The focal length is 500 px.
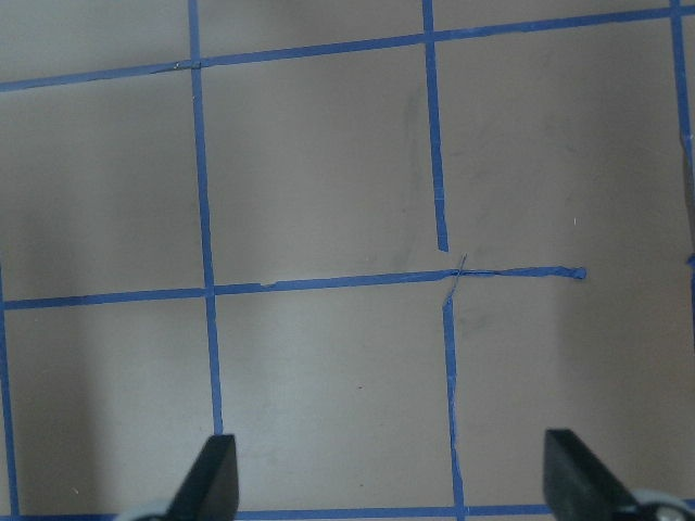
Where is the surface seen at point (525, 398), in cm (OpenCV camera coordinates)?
(17.6, 13.7, 50.4)

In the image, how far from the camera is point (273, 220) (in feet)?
1.722

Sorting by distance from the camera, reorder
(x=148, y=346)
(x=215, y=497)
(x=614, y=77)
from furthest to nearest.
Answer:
1. (x=148, y=346)
2. (x=614, y=77)
3. (x=215, y=497)

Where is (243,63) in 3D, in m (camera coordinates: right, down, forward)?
(-0.109, -0.207, 0.525)

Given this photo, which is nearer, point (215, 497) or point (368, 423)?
point (215, 497)

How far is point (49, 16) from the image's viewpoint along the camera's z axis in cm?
54.4

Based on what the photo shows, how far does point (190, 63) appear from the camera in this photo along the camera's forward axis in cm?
53.0

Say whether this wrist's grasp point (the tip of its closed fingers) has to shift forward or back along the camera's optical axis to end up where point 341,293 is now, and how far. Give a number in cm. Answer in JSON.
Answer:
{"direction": "forward", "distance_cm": 35.9}

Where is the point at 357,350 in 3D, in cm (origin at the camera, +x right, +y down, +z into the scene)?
(0.9, 9.0, 51.9)

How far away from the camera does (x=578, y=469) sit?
123 millimetres

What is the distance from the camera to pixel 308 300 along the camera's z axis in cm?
52.3

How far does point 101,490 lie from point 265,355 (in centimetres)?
23.8

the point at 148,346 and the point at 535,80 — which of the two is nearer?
the point at 535,80

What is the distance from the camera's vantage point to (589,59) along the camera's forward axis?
19.42 inches

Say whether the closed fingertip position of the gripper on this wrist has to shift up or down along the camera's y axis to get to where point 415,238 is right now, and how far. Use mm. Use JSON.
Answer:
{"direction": "up", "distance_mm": 82}

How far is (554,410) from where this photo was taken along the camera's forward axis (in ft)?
1.647

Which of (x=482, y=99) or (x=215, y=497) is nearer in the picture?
(x=215, y=497)

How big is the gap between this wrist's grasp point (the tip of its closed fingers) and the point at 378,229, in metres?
0.367

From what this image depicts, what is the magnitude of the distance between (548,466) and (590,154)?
1.406ft

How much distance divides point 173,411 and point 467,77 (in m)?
0.463

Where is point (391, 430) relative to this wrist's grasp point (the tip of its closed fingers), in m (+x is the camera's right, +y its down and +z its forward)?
(0.032, 0.115, 0.357)

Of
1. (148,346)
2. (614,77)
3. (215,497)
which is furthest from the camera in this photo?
(148,346)

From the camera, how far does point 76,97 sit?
0.543m

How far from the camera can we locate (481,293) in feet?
1.662

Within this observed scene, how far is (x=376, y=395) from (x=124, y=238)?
31.5cm

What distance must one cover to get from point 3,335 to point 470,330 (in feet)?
1.662

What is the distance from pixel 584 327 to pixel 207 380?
1.277 ft
